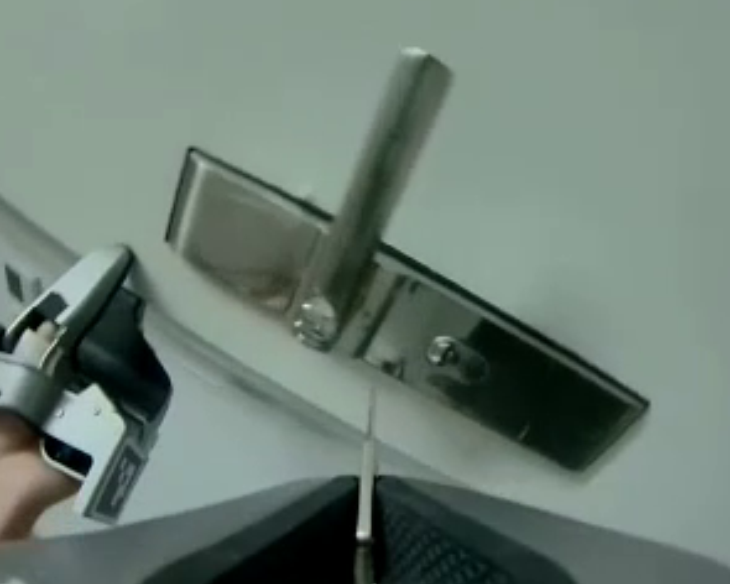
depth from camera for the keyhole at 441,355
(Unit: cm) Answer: 22.0
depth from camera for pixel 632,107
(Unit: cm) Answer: 15.2
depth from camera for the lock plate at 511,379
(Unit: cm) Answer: 21.5
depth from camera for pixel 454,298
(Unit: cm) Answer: 20.6
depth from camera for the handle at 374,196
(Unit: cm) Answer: 13.8
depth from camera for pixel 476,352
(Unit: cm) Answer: 21.5
